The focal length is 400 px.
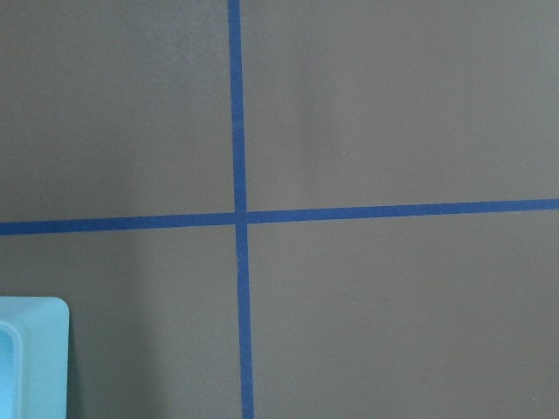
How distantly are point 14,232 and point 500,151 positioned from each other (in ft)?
1.415

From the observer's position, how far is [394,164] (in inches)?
14.44

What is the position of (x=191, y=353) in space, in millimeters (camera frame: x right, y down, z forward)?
(-73, 121, 337)

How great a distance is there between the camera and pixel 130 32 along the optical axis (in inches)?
13.00

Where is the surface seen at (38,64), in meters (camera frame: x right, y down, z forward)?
(-0.191, -0.114, 0.319)

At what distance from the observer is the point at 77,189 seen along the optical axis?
32.3cm

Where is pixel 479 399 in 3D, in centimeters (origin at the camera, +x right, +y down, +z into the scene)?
(18.8, 18.1, 37.9)

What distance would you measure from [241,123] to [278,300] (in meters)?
0.156

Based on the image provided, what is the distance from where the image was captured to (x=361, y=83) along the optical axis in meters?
0.362

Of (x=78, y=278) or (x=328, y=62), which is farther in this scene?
(x=328, y=62)

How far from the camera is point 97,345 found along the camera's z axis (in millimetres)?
324

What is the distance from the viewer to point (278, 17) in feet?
1.149

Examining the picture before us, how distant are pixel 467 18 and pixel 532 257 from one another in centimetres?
23.7

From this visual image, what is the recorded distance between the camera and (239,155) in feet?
1.129

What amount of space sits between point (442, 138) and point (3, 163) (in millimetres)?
374

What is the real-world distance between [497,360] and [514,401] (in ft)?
0.150

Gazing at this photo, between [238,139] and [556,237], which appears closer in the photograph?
[238,139]

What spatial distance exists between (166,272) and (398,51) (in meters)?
0.284

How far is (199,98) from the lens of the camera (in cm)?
33.9

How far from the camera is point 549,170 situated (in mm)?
393

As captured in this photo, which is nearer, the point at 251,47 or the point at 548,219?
the point at 251,47
